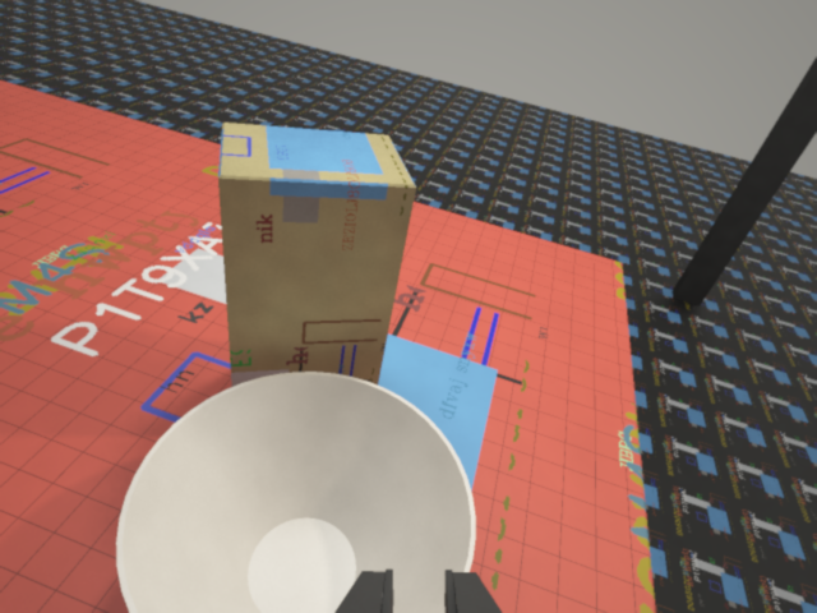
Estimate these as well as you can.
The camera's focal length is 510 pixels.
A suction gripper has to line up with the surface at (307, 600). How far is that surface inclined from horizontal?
0 deg
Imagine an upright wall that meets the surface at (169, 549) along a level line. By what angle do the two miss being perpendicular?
57 deg
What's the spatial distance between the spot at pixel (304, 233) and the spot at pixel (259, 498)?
12 cm
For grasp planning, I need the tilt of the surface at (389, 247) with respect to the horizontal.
90 deg
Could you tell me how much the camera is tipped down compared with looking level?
38 deg
